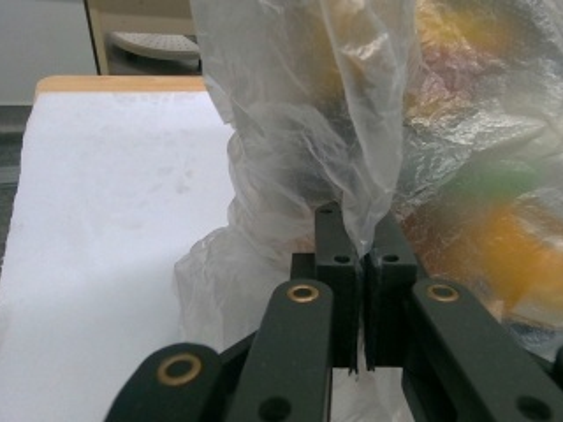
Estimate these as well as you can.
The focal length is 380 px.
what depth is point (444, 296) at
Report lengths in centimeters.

~7.1 cm

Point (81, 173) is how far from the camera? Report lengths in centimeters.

~33.4 cm

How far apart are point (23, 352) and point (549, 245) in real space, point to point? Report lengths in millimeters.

~257 mm

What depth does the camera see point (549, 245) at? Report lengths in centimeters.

~11.5 cm

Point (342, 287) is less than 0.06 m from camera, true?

Nope

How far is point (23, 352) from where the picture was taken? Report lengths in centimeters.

~21.8 cm

